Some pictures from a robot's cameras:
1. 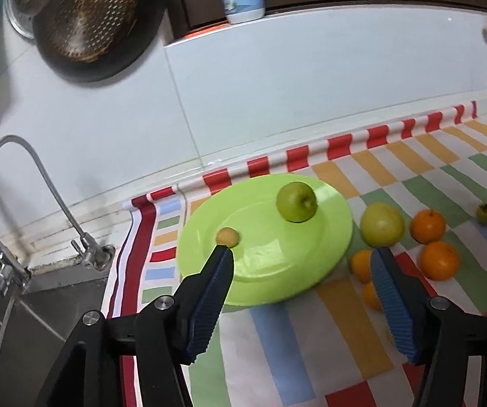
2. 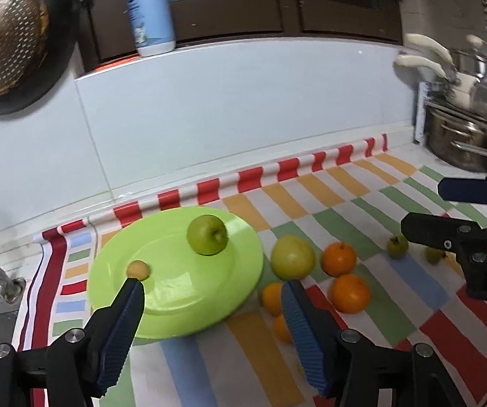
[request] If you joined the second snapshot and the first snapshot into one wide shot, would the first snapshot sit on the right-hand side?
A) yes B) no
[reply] B
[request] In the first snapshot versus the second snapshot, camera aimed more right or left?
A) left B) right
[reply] A
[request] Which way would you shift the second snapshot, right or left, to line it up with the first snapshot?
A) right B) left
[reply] A
